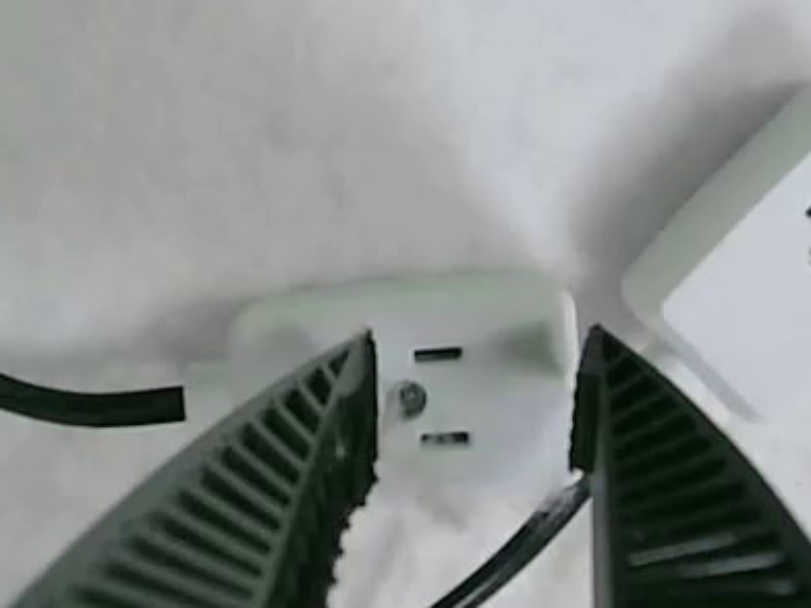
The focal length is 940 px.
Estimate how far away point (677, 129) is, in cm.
14.4
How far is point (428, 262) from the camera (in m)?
0.143
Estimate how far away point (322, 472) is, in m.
0.100
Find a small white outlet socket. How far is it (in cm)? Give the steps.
Position in the image: (476, 347)
Endpoints: (381, 282), (386, 487)
Size in pixels = sqrt((386 - 381)^2 + (487 - 282)^2) = 205 px
Real size: about 2.8 cm
Distance from the camera = focal length * real size / size in pixels = 940 * 2.8 / 205 = 12.8 cm
